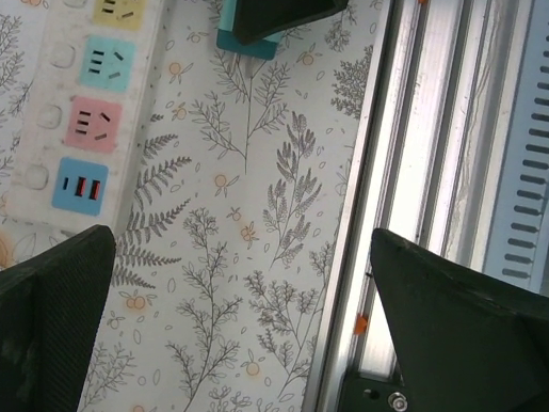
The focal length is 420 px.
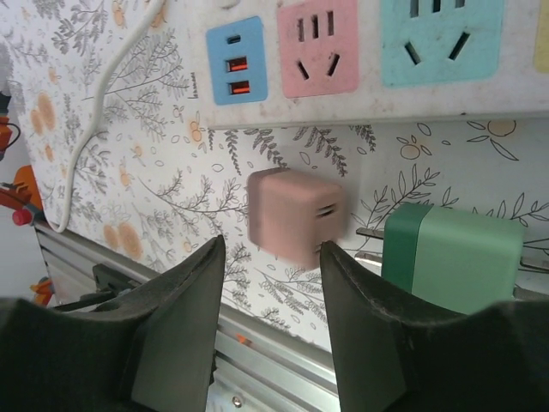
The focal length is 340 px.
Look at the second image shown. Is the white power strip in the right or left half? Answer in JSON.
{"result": "right"}

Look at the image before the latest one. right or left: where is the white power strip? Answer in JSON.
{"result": "left"}

